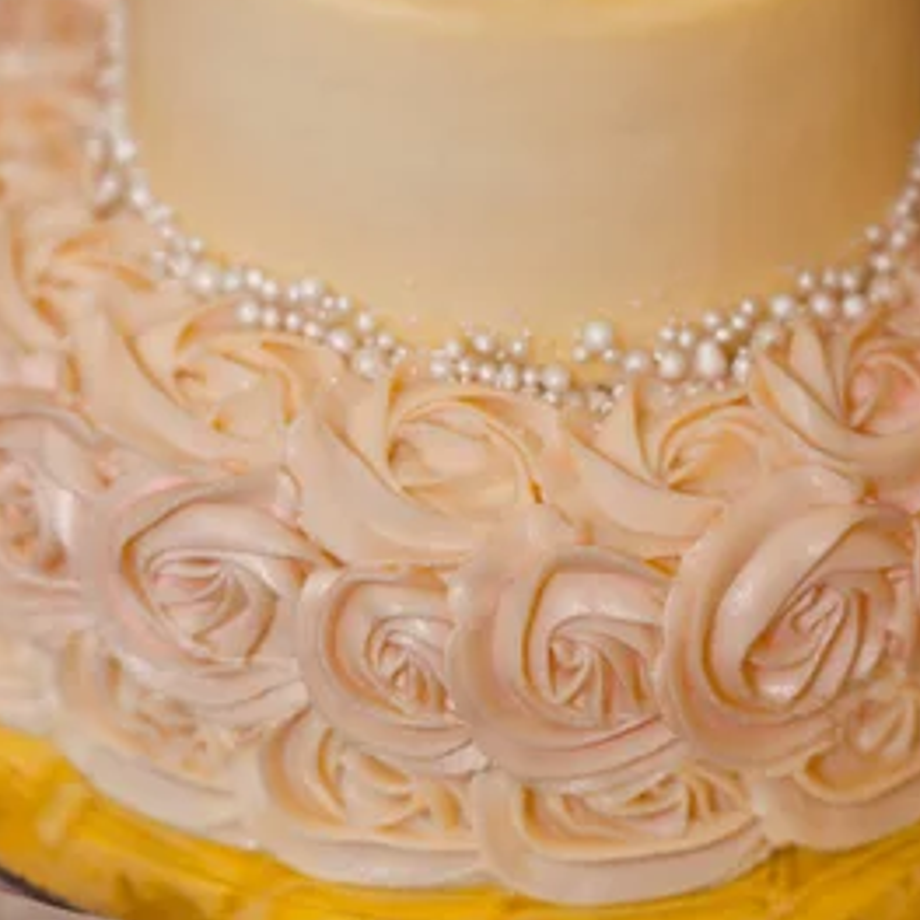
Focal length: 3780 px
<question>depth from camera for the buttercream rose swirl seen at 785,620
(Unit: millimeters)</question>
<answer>700</answer>
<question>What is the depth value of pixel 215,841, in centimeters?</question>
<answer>73.6</answer>
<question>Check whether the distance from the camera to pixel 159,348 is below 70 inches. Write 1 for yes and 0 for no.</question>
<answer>1</answer>
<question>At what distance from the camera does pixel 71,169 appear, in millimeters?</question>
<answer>790</answer>
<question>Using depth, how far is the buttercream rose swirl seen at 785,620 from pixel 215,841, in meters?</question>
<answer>0.123</answer>
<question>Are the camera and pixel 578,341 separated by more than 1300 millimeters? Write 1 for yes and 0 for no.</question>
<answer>0</answer>
